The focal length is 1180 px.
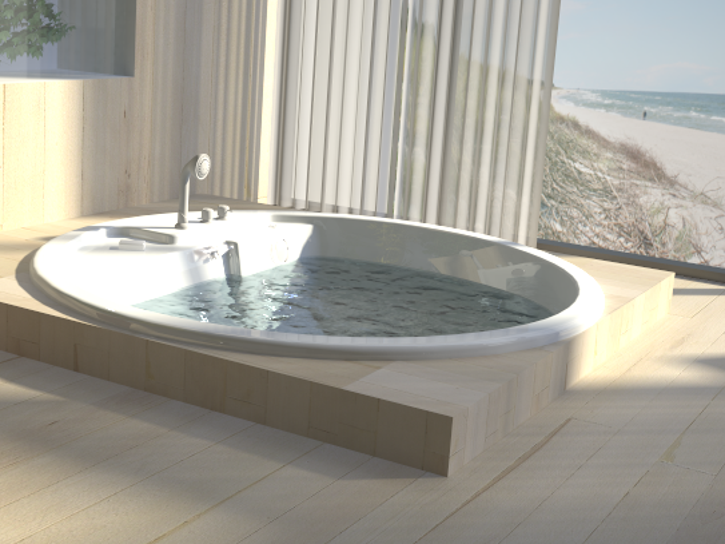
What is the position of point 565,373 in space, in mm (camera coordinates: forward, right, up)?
(2912, 489, -245)

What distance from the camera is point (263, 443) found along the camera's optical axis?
2.45 m

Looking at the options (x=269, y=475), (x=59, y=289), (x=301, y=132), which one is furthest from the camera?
(x=301, y=132)

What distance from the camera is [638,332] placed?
347 cm

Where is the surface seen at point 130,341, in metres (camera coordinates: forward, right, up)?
(2.69, -0.53, -0.16)

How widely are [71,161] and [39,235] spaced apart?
0.36 meters

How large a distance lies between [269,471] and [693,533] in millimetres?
789

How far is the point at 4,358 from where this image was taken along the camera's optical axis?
9.32ft

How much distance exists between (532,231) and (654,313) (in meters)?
0.91

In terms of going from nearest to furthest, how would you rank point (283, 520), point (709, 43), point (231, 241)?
1. point (283, 520)
2. point (231, 241)
3. point (709, 43)

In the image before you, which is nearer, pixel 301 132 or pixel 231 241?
pixel 231 241

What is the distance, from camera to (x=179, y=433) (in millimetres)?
2458

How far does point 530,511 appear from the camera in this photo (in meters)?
2.22

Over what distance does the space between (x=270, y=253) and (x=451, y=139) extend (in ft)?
3.20

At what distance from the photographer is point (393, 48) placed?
4.55 m

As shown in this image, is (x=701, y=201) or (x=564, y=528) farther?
(x=701, y=201)

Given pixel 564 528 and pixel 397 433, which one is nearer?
pixel 564 528

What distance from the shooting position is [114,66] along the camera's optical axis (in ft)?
13.3

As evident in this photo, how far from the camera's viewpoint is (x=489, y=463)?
2436mm

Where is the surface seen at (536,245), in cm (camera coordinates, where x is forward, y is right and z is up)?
(437, 63, 10)

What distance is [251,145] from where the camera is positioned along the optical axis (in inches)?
190

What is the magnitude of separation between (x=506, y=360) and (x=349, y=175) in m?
2.17

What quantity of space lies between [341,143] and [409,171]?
0.31 m
